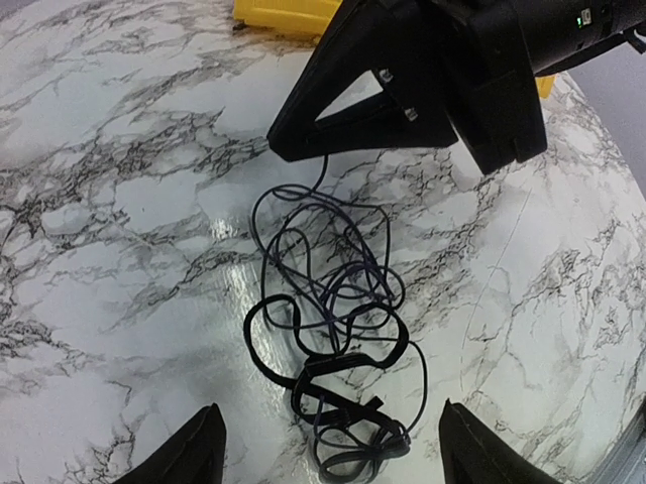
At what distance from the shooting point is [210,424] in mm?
84

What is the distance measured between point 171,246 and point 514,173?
305 mm

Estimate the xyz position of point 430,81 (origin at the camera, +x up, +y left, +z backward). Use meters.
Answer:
(0.059, -0.035, -0.106)

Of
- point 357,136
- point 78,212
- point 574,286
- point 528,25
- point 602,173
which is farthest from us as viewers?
point 602,173

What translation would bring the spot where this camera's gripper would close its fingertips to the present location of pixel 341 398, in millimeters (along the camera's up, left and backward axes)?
(-32, -6, -89)

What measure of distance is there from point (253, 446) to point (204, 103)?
23.7 cm

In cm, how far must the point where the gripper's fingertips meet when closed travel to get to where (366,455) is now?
8.3

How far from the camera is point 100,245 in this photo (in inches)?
7.09

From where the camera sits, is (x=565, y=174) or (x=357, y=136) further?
(x=565, y=174)

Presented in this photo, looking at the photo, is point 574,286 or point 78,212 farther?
point 574,286

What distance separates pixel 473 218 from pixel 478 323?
8.6 centimetres

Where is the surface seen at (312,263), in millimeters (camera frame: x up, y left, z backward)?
(-9, 11, -213)

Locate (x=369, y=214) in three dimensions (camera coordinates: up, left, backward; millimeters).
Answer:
(24, -28, -235)

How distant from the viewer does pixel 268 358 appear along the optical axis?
0.187 meters

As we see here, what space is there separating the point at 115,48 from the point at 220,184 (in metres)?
0.185

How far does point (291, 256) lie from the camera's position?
21.1 centimetres

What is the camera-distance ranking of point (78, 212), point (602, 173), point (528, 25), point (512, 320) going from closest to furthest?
1. point (528, 25)
2. point (78, 212)
3. point (512, 320)
4. point (602, 173)

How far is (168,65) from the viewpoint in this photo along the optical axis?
23.6cm

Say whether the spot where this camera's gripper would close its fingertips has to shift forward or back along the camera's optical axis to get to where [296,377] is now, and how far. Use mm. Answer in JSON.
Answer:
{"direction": "forward", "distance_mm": 95}

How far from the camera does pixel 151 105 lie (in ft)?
0.722

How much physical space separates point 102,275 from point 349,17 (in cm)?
19.1

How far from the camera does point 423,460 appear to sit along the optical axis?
187mm

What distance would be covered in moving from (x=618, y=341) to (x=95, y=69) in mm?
581

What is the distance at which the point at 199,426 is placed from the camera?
0.078m

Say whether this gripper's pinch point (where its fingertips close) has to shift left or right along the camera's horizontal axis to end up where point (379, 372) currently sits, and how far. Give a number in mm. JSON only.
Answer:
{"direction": "right", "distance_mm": 30}

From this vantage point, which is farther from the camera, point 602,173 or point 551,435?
point 602,173

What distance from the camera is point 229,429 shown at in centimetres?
16.8
